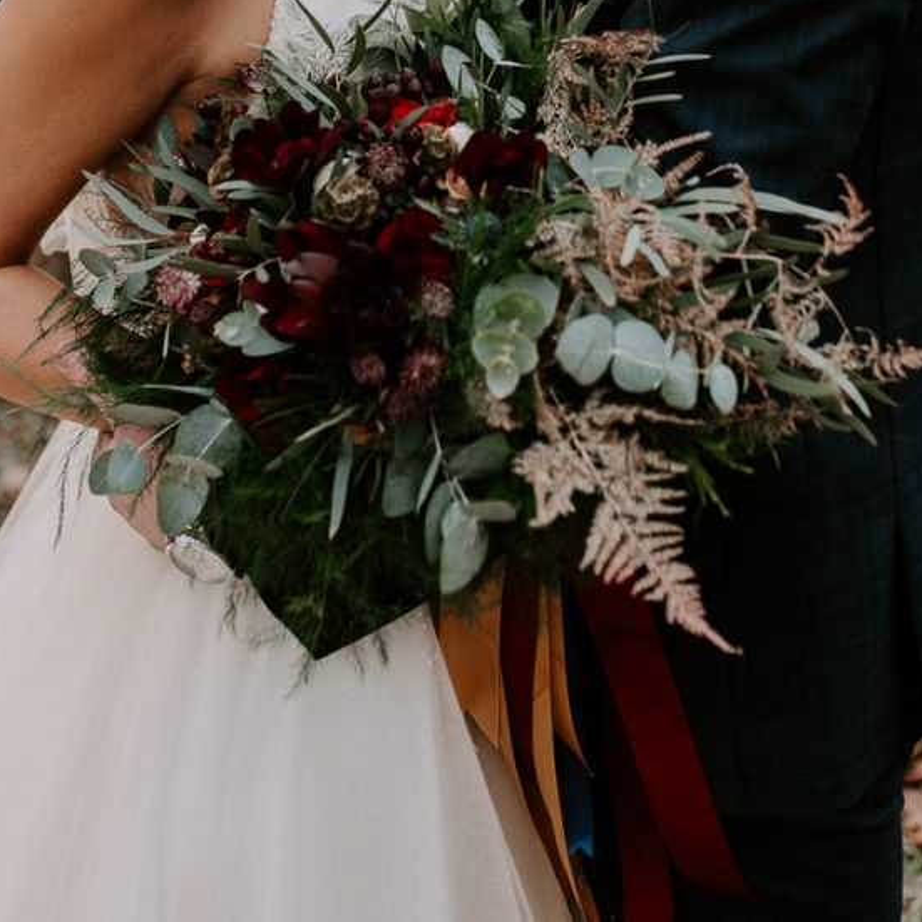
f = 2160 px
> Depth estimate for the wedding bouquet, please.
114 cm
